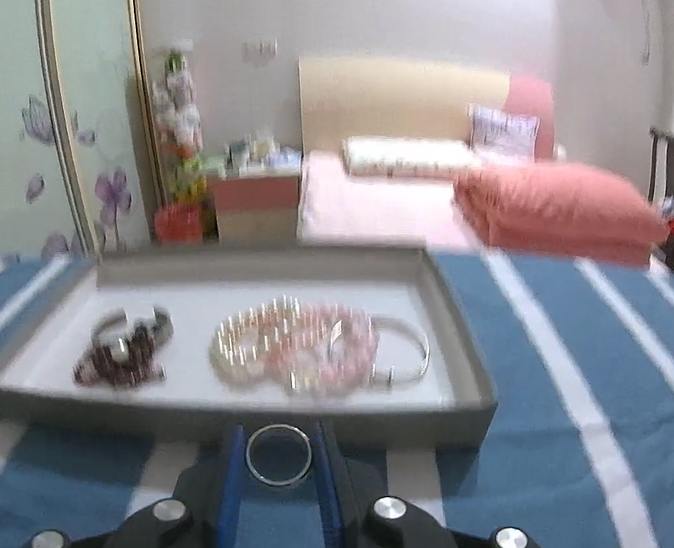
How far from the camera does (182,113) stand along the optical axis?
6.328 ft

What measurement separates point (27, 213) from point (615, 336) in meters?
1.61

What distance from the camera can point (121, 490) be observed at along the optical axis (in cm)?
17.0

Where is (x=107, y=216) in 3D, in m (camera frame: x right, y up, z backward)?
(-1.063, 0.305, -1.674)

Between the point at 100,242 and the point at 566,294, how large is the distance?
1810mm

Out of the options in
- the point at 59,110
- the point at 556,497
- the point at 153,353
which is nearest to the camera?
the point at 556,497

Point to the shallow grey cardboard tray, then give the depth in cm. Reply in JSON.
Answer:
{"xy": [346, 419], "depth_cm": 19.2}

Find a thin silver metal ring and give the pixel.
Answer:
(279, 455)

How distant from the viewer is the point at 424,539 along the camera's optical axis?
0.207 ft

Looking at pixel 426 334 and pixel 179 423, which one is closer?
pixel 179 423

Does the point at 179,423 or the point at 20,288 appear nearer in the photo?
the point at 179,423

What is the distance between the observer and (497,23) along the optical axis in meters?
1.92

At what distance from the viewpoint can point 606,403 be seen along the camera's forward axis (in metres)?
0.24

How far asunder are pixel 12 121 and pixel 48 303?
1260 millimetres

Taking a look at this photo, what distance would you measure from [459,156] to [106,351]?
195.0 centimetres

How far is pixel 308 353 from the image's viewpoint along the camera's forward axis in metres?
0.27

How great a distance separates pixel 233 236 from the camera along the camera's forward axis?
210.7cm

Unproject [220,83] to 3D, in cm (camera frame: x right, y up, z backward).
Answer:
(-61.7, 110.7, -205.8)

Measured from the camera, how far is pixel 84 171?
146.1 centimetres
